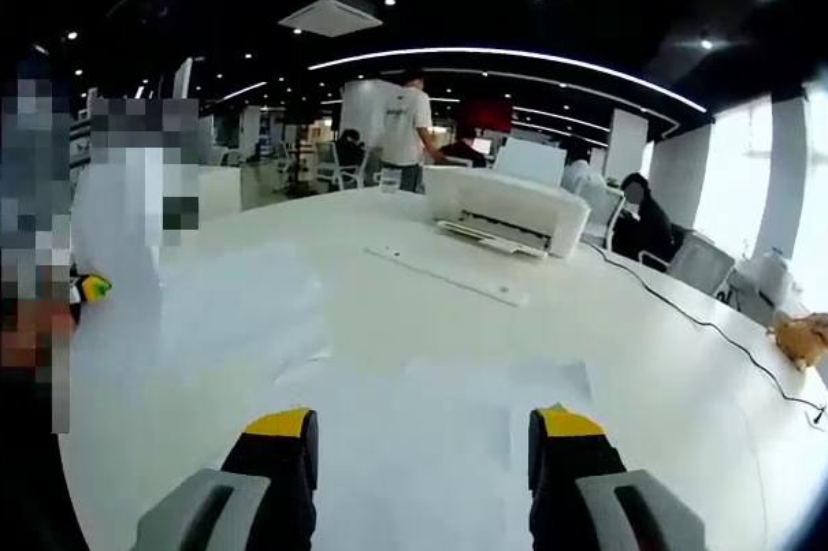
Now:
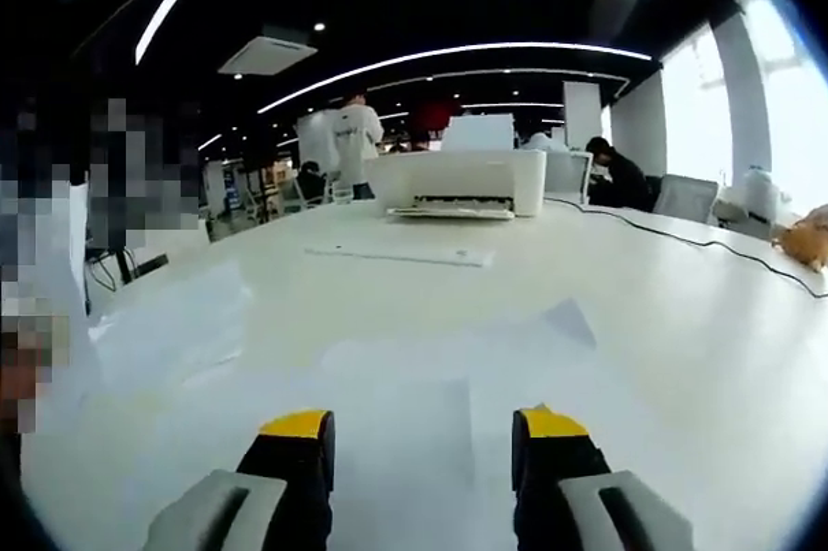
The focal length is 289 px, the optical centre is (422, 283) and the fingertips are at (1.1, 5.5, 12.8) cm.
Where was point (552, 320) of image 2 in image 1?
[564, 372]
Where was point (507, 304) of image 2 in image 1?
[534, 350]
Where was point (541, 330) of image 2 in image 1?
[556, 378]
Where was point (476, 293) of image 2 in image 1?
[513, 334]
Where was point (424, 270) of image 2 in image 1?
[472, 301]
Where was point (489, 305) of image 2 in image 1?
[521, 348]
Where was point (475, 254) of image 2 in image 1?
[514, 293]
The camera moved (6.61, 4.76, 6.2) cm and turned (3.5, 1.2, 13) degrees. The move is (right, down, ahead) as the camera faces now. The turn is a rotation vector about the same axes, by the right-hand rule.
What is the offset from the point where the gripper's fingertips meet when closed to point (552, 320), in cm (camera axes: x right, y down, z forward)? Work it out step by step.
Match in image 1: (564, 372)
Lens distortion: too large to triangulate
Depth ≈ 20.8 cm
Right of the camera ≈ 10.1 cm
Down from the camera ≈ 2.9 cm
Offset = (right, down, depth) - fingertips = (10.1, 2.9, 20.8) - (1.1, 5.5, 12.8) = (9.0, -2.6, 8.0) cm
Is that point where the fingertips would close? no
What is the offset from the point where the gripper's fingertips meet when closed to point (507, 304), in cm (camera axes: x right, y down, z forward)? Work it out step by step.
Match in image 1: (534, 350)
Lens distortion: too large to triangulate
Depth ≈ 23.9 cm
Right of the camera ≈ 7.2 cm
Down from the camera ≈ 1.8 cm
Offset = (right, down, depth) - fingertips = (7.2, 1.8, 23.9) - (1.1, 5.5, 12.8) = (6.1, -3.7, 11.1) cm
Is that point where the fingertips would close? no
